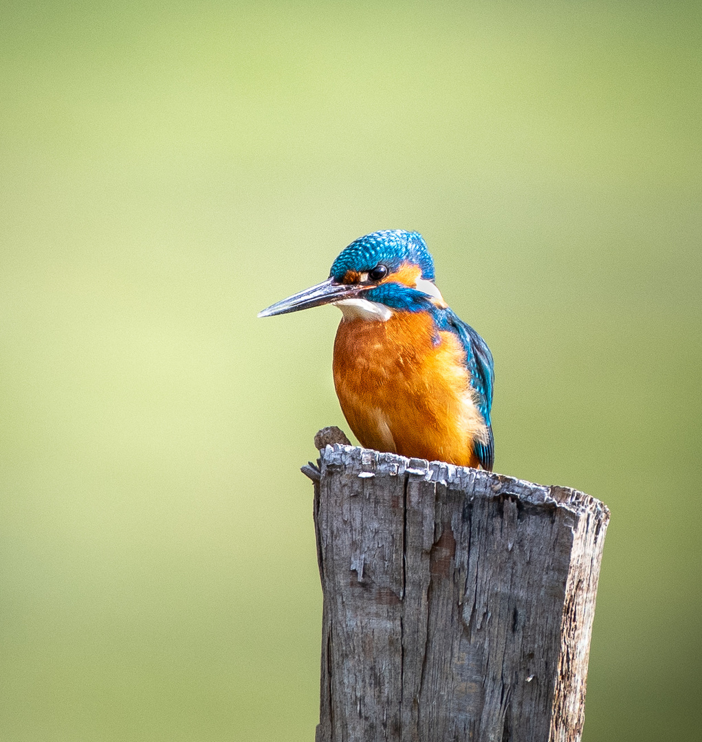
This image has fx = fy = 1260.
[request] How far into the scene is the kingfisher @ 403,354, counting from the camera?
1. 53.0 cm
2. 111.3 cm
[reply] 1
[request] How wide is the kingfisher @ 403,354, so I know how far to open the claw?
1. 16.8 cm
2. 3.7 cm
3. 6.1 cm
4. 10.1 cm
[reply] 3
